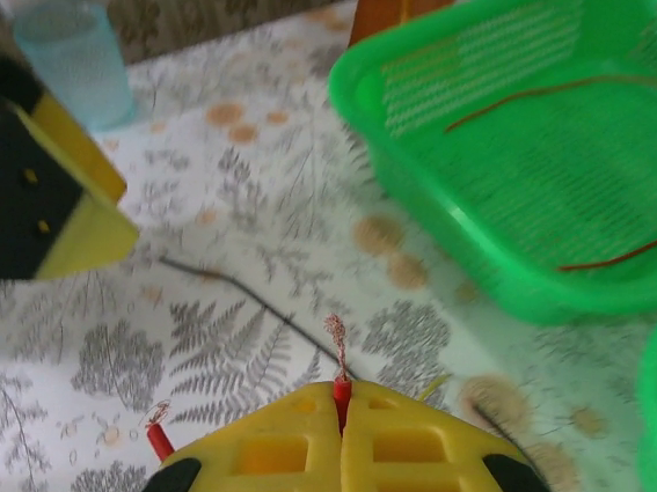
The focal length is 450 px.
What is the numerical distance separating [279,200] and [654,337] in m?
0.273

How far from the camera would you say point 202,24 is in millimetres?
604

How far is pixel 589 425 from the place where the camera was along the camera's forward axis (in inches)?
10.28

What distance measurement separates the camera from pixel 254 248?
35.3cm

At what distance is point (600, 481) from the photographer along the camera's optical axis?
9.61 inches

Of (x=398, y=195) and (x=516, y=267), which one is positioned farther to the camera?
(x=398, y=195)

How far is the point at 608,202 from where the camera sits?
0.355 m

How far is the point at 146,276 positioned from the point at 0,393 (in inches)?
4.50

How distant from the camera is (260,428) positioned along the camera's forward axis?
73 millimetres

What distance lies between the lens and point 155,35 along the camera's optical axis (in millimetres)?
586

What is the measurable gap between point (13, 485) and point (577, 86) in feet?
1.817

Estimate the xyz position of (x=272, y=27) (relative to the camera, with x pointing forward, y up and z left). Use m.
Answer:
(0.558, 0.275, 0.070)

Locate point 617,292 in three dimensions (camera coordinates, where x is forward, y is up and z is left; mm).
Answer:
(203, -21, -132)

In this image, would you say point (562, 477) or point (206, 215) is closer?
point (562, 477)

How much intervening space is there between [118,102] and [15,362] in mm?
252

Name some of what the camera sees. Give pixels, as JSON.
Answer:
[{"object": "red cable", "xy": [342, 393]}]

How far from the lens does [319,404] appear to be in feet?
0.266

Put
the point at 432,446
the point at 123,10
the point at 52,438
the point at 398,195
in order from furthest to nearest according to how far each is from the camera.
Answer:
the point at 123,10, the point at 398,195, the point at 52,438, the point at 432,446
